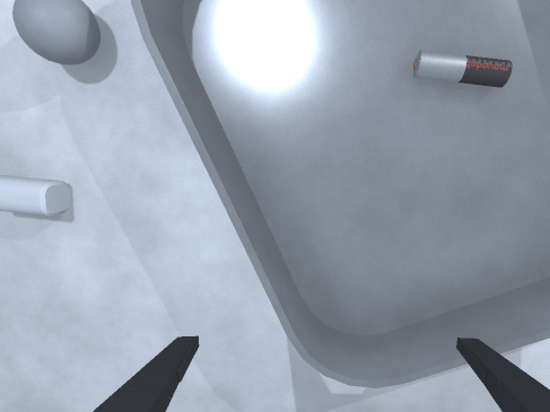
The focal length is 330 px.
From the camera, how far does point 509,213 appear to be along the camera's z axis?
7.69 inches

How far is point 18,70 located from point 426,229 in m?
0.286

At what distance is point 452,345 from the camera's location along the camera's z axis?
0.183 metres

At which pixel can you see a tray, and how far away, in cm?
(421,168), 20.0 cm

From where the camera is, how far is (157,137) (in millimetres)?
228

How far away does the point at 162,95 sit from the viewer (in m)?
0.222

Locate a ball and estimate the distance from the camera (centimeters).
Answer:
(57, 25), 18.8 centimeters

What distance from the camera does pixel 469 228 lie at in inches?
7.92

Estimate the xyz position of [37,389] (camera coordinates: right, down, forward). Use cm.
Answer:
(-19.1, 15.1, 28.5)

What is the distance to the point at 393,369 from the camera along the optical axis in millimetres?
187

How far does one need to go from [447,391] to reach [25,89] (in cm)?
36.0

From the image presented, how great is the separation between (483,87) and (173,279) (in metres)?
0.240

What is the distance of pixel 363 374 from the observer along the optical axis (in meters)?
0.188

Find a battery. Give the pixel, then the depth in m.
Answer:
(462, 69), 0.173 m

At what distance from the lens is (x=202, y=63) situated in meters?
0.211

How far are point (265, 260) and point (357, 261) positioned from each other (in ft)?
0.220

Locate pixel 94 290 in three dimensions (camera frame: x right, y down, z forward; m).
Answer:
(-0.133, 0.064, 0.258)

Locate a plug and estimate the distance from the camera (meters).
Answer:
(22,194), 0.223 meters
